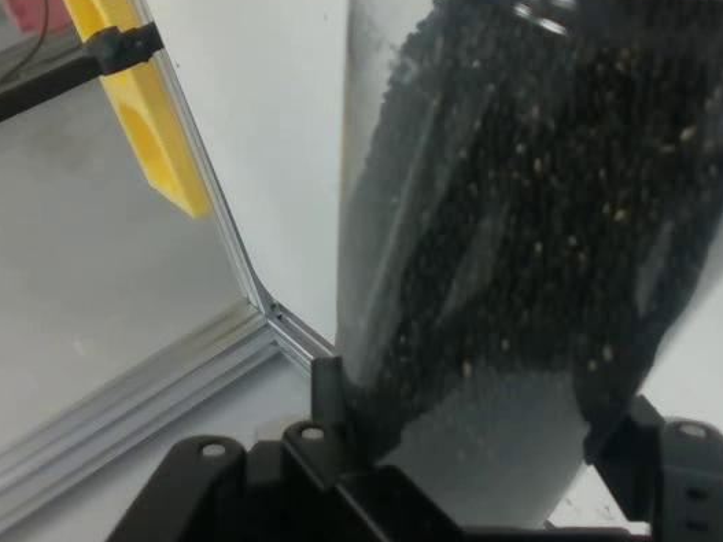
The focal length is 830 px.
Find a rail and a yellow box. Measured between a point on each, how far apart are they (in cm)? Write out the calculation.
Rail: at (161, 398), depth ~ 90.6 cm
Yellow box: at (140, 110), depth ~ 87.7 cm
Gap in the image plane ~ 31.0 cm
Depth gap = 90.6 - 87.7 = 2.9 cm
Distance = sqrt(gap in the image plane**2 + depth gap**2) = sqrt(31.0**2 + 2.9**2) = 31.1 cm
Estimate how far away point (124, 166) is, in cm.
140.9
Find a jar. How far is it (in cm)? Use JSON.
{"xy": [545, 217], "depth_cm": 12.3}
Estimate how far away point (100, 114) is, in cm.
157.0
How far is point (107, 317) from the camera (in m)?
1.115
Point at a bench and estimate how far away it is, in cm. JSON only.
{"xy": [257, 81], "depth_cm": 55.3}
